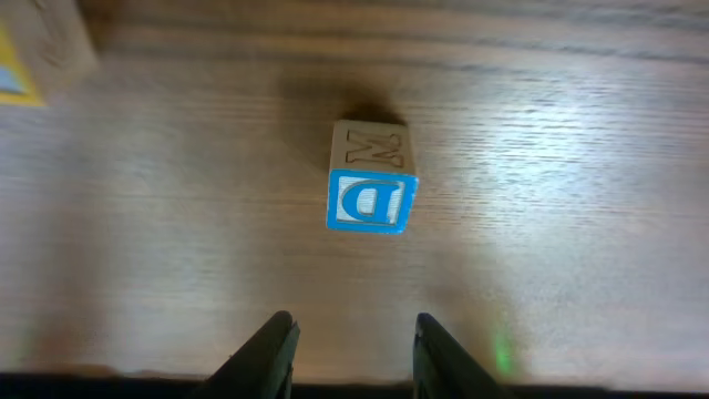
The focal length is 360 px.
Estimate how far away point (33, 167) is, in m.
0.160
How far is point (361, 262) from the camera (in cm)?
20.3
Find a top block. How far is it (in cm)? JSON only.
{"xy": [372, 170], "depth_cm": 11.8}
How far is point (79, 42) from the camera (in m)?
0.116
